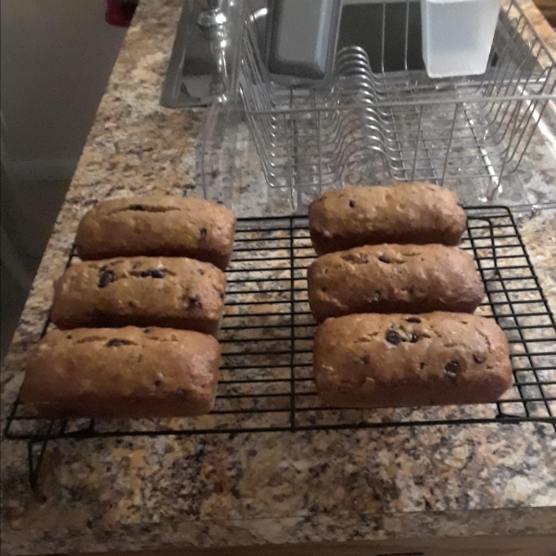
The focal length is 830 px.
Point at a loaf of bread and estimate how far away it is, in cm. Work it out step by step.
Position in the image: (122, 372)
Opposite edges: (26, 376), (217, 371)
Apparent size = √((217 − 26)² + (376 − 371)²) = 191 px
True size ≈ 13.5 cm
Distance = focal length × true size ÷ apparent size = 830 × 13.5 ÷ 191 = 58.7 cm
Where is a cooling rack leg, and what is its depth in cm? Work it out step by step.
Position in the image: (35, 461)
Opposite edges: (31, 489), (37, 442)
Apparent size = √((37 − 31)² + (489 − 442)²) = 47 px
True size ≈ 3.5 cm
Distance = focal length × true size ÷ apparent size = 830 × 3.5 ÷ 47 = 61.8 cm
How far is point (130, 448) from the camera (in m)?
0.628
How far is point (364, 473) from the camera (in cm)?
60.8
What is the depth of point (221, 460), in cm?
61.8
